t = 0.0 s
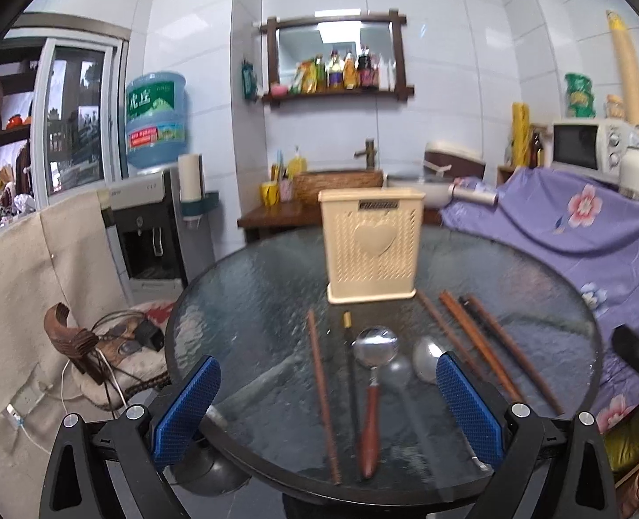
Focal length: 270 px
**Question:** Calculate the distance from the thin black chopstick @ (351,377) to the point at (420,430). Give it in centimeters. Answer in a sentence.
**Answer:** The distance of the thin black chopstick @ (351,377) from the point at (420,430) is about 9.3 cm.

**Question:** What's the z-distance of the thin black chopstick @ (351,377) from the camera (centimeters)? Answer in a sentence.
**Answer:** The camera sees the thin black chopstick @ (351,377) at a depth of 25.6 cm.

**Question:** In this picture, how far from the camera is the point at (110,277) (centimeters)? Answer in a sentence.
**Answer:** The distance between the camera and the point at (110,277) comes out to 87.1 cm.

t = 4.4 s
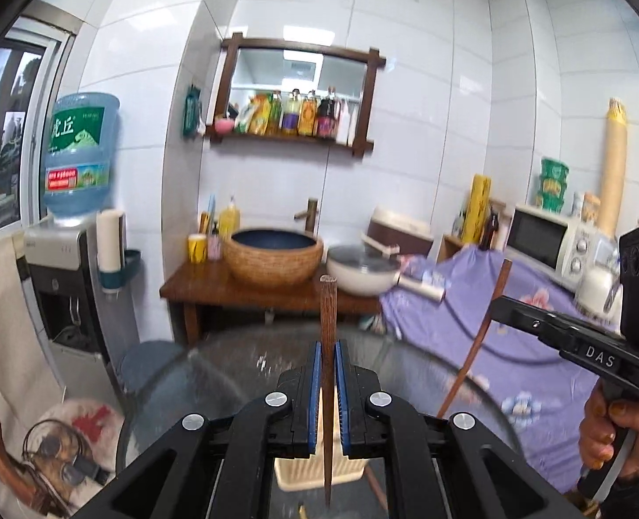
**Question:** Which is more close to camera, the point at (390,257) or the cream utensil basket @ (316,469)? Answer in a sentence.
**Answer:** Between the point at (390,257) and the cream utensil basket @ (316,469), the lens is nearest to the cream utensil basket @ (316,469).

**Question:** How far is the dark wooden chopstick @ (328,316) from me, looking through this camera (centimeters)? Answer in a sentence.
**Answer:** The camera is separated from the dark wooden chopstick @ (328,316) by 11.4 cm.

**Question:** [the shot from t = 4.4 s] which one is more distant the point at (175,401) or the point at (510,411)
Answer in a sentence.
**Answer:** In terms of distance to the camera, between the point at (175,401) and the point at (510,411) the larger belongs to the point at (510,411).

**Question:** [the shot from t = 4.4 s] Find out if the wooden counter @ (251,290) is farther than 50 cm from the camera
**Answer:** yes

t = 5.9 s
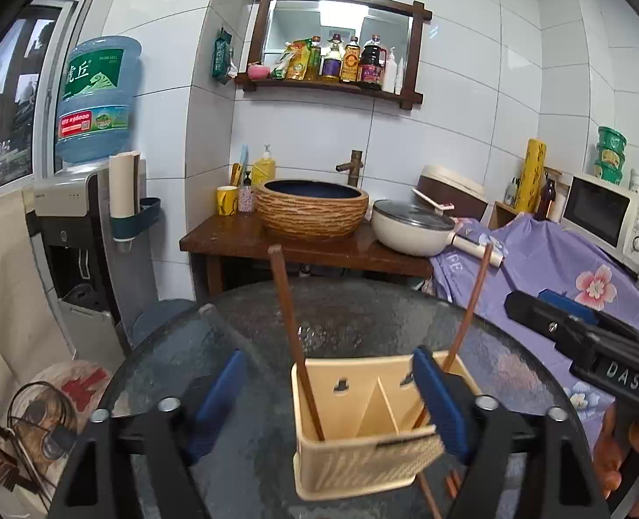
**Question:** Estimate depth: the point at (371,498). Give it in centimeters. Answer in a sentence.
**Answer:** Looking through the camera, the point at (371,498) is about 19.9 cm away.

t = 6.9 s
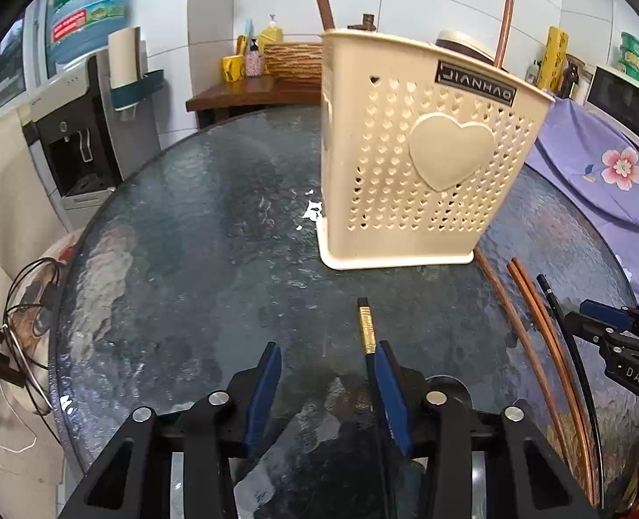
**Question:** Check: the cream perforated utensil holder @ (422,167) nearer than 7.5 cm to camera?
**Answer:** no

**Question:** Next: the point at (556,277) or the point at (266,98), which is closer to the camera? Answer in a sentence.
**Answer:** From the camera's viewpoint, the closer of the point at (556,277) and the point at (266,98) is the point at (556,277).

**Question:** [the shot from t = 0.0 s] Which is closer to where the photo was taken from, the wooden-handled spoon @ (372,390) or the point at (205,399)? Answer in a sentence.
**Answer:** Measured from the camera, the closer of the wooden-handled spoon @ (372,390) and the point at (205,399) is the point at (205,399).

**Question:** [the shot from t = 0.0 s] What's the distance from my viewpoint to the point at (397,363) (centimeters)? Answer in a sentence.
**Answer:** In camera coordinates, the point at (397,363) has a depth of 25.2 cm.

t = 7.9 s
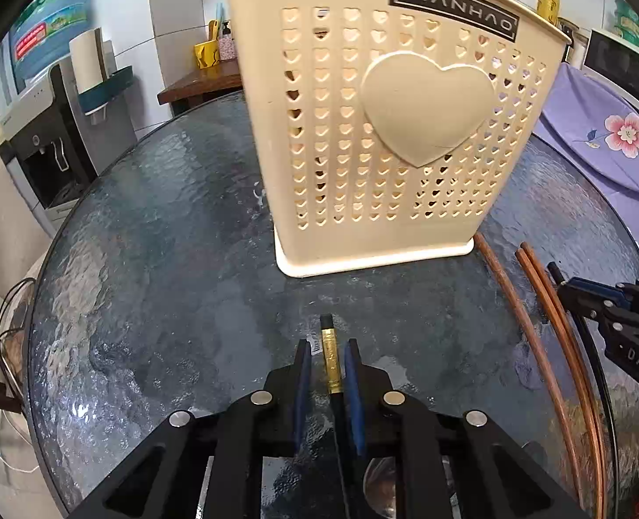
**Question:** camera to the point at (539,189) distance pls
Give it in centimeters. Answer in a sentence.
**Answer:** From the viewpoint of this photo, the point at (539,189) is 23.1 cm away.

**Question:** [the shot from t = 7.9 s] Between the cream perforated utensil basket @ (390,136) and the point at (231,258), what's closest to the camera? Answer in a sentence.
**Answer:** Measured from the camera, the closer of the cream perforated utensil basket @ (390,136) and the point at (231,258) is the cream perforated utensil basket @ (390,136).

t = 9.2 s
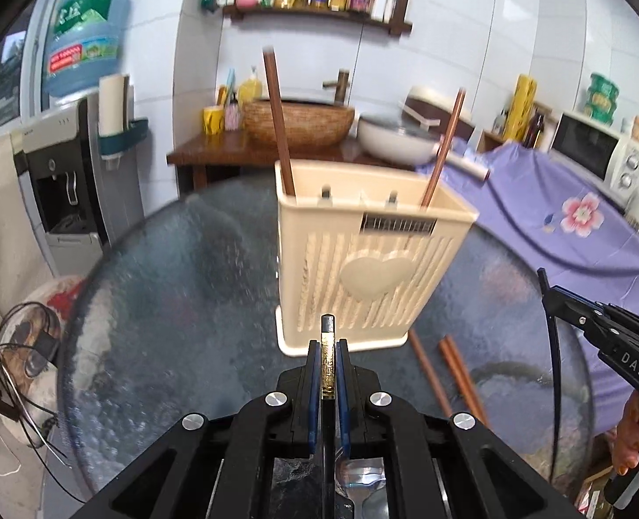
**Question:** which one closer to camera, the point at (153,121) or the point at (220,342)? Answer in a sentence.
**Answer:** Of the point at (153,121) and the point at (220,342), the lower depth value goes to the point at (220,342).

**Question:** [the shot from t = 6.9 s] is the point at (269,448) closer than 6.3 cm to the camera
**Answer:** no

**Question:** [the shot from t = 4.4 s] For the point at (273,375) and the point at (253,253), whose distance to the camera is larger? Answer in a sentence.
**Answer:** Comparing how far the point at (273,375) and the point at (253,253) are from the camera, the farther is the point at (253,253).

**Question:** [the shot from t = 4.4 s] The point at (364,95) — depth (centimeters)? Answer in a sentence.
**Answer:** The point at (364,95) appears at a camera distance of 109.6 cm.

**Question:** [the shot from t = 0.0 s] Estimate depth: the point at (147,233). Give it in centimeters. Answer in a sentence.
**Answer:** The estimated depth of the point at (147,233) from the camera is 89.8 cm.

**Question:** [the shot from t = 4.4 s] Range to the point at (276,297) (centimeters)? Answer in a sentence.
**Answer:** Relative to the camera, the point at (276,297) sits at a depth of 89.6 cm.

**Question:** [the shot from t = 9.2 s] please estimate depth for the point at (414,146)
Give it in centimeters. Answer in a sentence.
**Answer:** The distance from the camera to the point at (414,146) is 73.5 cm.

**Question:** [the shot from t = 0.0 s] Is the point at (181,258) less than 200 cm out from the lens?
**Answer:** yes

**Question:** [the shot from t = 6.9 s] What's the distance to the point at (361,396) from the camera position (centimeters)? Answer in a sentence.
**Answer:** The range from the camera to the point at (361,396) is 13.6 cm.

